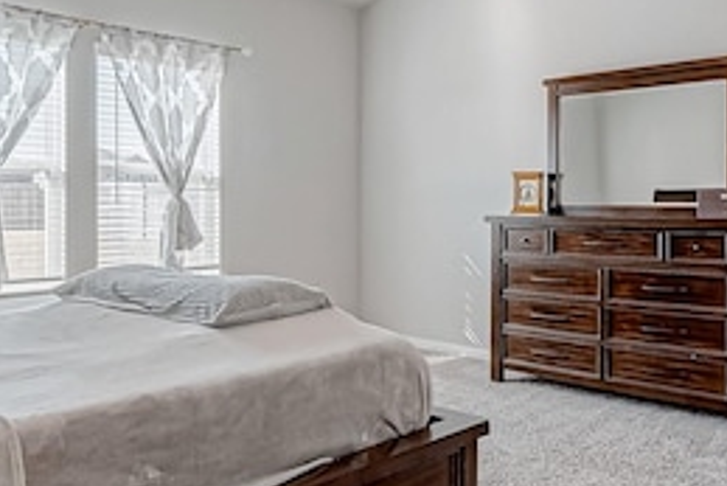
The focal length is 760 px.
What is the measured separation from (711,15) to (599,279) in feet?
5.26

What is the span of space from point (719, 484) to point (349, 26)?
166 inches

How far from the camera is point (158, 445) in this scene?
166 cm

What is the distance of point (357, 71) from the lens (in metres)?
6.02

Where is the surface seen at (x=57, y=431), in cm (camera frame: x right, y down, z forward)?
(-59, 36, 151)

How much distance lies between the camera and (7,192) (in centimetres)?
421

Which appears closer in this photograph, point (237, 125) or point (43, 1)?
point (43, 1)

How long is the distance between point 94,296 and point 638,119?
126 inches

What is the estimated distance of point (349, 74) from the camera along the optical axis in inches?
234

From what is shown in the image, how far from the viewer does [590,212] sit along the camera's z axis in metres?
4.62

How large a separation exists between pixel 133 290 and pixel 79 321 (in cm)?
23

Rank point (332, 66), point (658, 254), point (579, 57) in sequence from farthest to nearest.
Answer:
point (332, 66)
point (579, 57)
point (658, 254)

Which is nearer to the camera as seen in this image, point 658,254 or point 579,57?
point 658,254

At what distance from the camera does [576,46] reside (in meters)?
4.74

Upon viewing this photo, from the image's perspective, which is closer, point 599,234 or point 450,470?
point 450,470

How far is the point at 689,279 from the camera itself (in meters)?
3.91

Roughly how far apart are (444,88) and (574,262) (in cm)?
179

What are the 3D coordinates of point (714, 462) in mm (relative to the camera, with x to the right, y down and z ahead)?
(1512, 930, 3314)

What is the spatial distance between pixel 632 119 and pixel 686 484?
223 cm

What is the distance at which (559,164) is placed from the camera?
4.80 metres

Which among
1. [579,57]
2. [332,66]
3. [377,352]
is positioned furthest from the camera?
[332,66]

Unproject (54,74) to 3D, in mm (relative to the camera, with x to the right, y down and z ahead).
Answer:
(-1714, -950, 4243)

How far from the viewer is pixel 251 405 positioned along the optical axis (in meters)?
1.85
